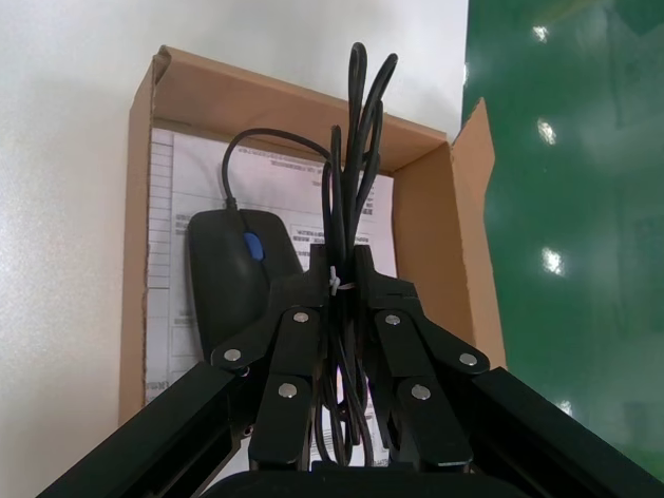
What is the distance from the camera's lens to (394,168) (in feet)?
0.960

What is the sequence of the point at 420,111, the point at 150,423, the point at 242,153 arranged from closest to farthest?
the point at 150,423 → the point at 242,153 → the point at 420,111

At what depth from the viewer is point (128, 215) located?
0.643ft

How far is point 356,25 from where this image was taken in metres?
0.309

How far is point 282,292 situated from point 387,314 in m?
0.030

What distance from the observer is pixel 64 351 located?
179 millimetres

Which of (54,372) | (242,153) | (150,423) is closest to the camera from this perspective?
(150,423)

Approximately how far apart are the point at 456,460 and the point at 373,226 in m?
0.212

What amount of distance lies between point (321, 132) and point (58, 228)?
0.135 m

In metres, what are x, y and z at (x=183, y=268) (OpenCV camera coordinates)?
(-0.070, 0.009, 0.212)

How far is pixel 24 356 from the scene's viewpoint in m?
0.172

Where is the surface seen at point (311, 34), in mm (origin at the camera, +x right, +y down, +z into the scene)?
(-13, -133, 286)

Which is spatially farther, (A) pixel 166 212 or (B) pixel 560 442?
(A) pixel 166 212

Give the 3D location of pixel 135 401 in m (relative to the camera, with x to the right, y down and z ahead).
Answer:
(-0.073, 0.056, 0.166)

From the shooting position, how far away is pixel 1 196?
0.588 ft

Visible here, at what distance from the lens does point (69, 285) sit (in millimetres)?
185

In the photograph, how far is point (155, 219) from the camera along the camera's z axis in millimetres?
210

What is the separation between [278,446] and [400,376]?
1.18 inches

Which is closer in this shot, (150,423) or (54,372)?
(150,423)

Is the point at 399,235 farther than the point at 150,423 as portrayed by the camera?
Yes

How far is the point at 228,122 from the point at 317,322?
149 mm

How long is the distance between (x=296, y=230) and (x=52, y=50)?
141 mm

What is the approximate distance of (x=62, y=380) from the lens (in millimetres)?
177
